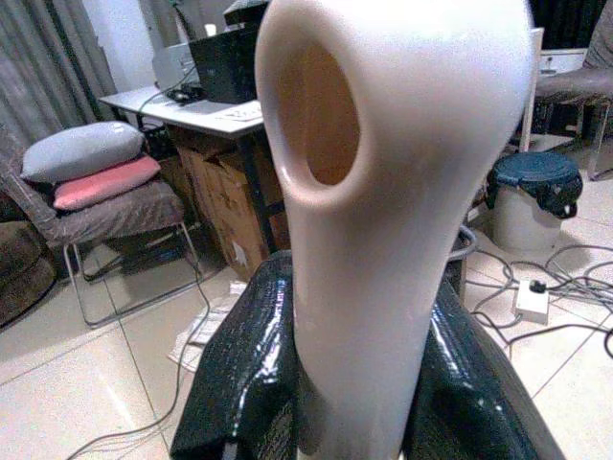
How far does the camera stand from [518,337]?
998mm

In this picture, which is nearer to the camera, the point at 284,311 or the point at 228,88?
the point at 284,311

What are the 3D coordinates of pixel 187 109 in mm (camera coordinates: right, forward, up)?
(-333, 1070, 327)

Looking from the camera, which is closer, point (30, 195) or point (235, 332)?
point (235, 332)

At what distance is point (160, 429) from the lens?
0.949 metres

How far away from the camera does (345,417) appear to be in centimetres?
6.2

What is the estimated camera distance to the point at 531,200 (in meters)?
1.154

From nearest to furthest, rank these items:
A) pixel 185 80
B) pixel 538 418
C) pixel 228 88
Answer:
pixel 538 418 → pixel 228 88 → pixel 185 80

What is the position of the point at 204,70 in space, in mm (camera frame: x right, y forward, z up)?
(-283, 1061, 432)

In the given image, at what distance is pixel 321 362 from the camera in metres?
0.059

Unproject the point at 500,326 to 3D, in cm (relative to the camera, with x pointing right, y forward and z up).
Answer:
(51.2, 103.8, -26.0)

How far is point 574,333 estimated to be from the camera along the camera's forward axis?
98.4 centimetres

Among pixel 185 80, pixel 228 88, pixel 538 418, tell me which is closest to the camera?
pixel 538 418

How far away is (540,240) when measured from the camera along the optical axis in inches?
47.85

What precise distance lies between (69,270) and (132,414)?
0.528m

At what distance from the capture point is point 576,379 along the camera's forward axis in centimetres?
88.9

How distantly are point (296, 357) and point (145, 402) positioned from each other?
3.736 feet

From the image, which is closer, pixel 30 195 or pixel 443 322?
pixel 443 322

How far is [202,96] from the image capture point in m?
1.184

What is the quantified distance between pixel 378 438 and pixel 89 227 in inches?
52.76

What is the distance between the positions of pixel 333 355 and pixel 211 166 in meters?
1.158

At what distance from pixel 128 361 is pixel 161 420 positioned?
26.2 centimetres

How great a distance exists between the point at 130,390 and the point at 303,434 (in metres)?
1.179
